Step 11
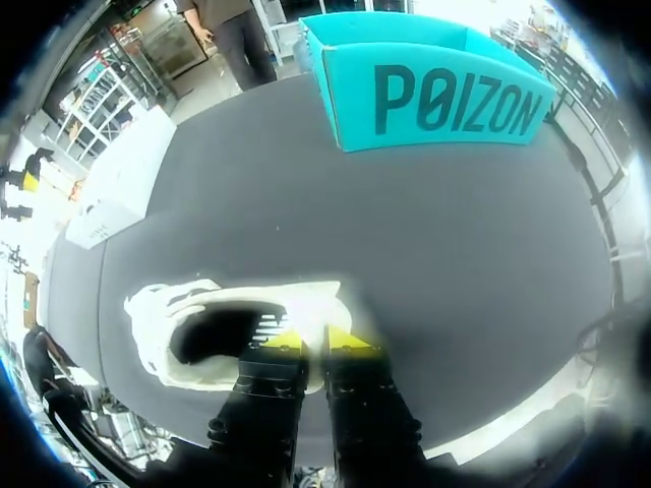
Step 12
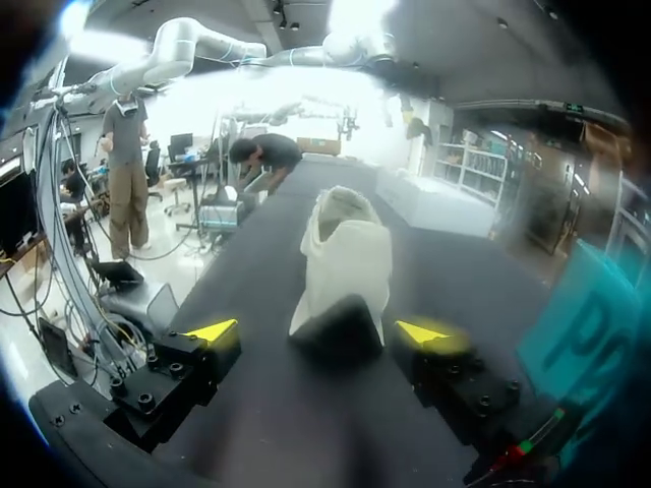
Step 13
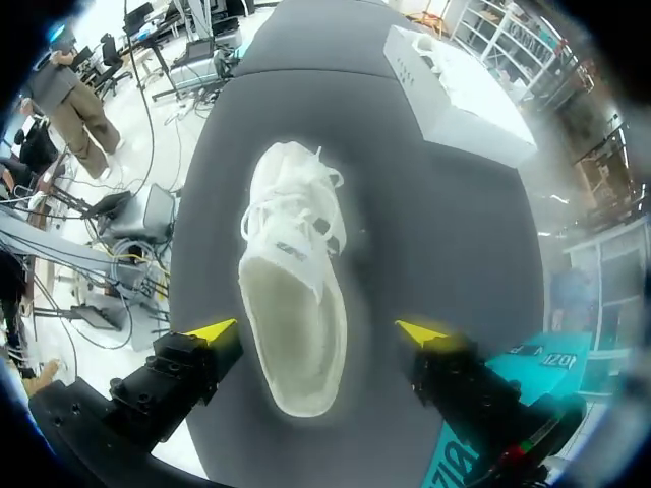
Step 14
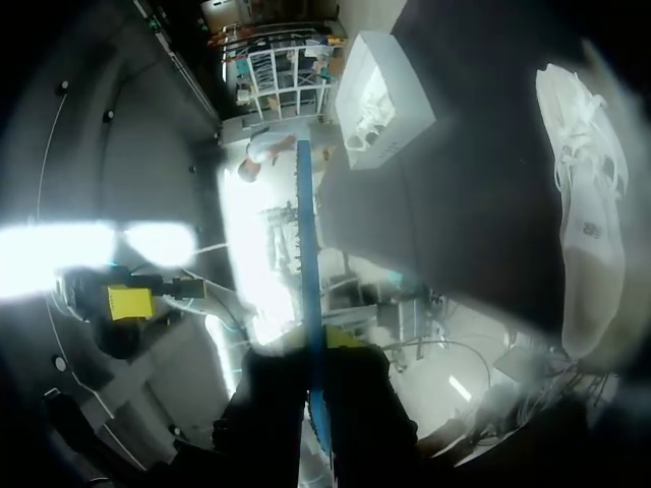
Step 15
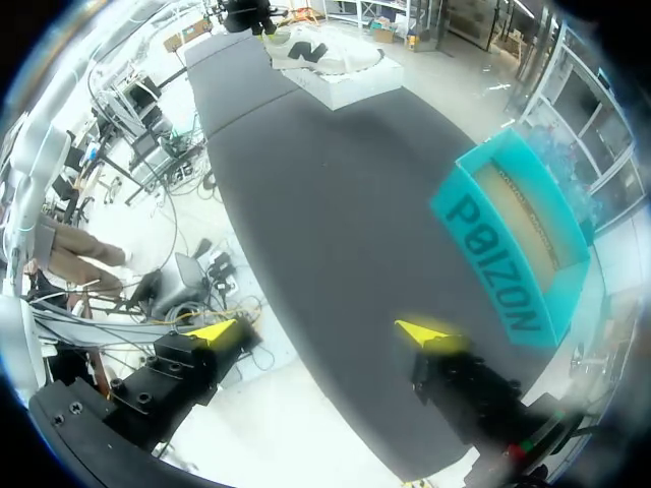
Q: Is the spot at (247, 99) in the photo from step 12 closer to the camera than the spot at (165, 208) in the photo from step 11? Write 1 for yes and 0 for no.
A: 0
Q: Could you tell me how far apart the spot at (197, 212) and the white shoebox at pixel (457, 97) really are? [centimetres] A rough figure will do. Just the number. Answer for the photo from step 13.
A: 44
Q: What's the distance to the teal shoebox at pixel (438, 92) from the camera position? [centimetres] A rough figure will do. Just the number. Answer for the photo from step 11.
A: 18
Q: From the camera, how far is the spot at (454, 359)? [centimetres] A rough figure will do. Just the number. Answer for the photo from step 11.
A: 17
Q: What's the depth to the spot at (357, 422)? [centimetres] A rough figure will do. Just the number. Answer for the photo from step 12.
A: 12
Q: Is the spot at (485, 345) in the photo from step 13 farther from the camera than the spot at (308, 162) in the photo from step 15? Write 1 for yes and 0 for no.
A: 0
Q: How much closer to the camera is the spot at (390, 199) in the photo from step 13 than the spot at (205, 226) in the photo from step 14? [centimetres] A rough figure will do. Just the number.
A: 422
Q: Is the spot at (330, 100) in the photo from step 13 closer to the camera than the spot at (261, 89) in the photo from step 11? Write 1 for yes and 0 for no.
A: 1
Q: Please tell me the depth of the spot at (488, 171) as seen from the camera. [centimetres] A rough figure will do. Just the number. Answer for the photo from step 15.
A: 43
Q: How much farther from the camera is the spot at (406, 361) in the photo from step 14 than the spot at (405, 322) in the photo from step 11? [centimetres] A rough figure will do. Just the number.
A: 222
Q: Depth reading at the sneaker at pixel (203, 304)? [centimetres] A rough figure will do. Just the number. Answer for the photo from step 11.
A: 14
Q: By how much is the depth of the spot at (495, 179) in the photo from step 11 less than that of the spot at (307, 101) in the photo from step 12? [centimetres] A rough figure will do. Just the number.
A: 128
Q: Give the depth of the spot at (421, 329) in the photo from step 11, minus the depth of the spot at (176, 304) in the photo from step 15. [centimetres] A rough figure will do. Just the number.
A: -80
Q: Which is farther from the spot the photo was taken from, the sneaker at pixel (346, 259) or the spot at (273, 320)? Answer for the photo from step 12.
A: spot at (273, 320)
